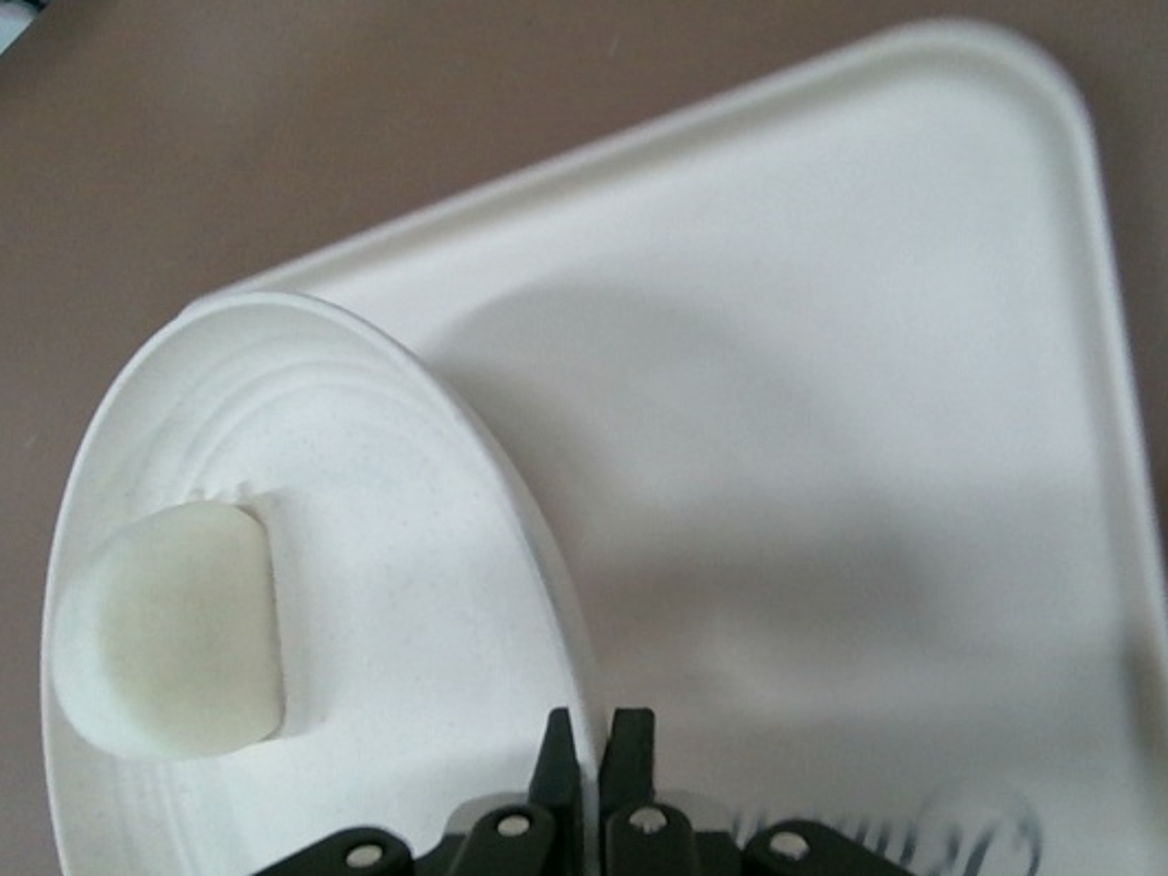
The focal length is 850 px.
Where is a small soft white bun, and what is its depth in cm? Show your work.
Pixel: (165, 657)
Edges: (151, 515), (174, 758)
Apparent span = sqrt((174 - 151)^2 + (758 - 515)^2) = 244 px
Actual span ≈ 5.8 cm
Distance = focal length * actual span / apparent span = 850 * 5.8 / 244 = 20.2 cm
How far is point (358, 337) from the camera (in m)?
0.183
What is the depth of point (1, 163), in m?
0.373
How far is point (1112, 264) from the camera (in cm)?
16.1
